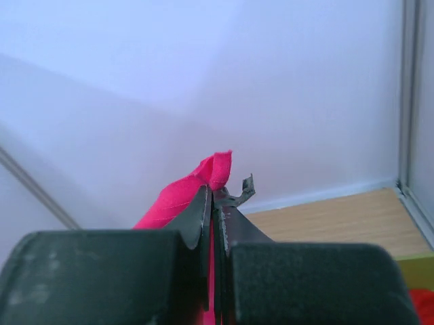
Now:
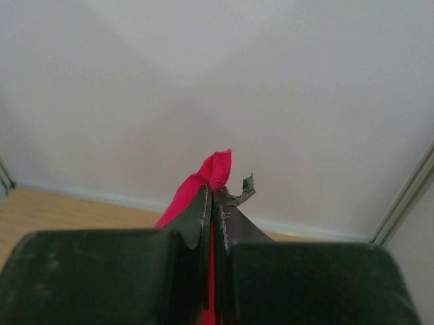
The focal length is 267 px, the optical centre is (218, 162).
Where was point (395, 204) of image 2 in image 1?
[397, 139]
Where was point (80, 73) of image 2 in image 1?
[106, 138]
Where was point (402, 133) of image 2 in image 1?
[366, 78]
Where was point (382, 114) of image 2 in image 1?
[341, 71]
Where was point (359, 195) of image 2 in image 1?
[360, 144]
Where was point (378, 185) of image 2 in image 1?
[372, 129]
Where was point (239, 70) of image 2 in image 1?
[214, 87]
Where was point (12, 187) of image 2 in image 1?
hidden
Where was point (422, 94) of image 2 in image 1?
[363, 43]
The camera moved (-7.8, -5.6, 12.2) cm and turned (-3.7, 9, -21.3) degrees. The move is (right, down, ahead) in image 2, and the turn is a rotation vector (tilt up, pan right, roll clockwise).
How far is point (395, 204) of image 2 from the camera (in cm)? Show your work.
Match in image 1: (397, 139)
Lens distortion: small
Corrected for the turn = (397, 139) rotated by (3.7, -9, 21.3) degrees = (342, 178)
Disparity in x = 342 − 395 = -53 px
Pixels from centre = 342 − 218 = 124 px
Depth = (focal length × move right − pixels from centre × move ahead) / disparity = (267 × (-7.8) − 124 × 12.2) / (-53) = (-2082.6 − 1512.8) / (-53) = -3595.4 / (-53) = 67.8 cm
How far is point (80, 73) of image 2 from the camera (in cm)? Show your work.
Match in image 1: (106, 138)
Lens distortion: small
Corrected for the turn = (106, 138) rotated by (3.7, -9, 21.3) degrees = (74, 67)
Disparity in x = 74 − 80 = -6 px, too small to triangulate
Depth ≈ 61.6 cm
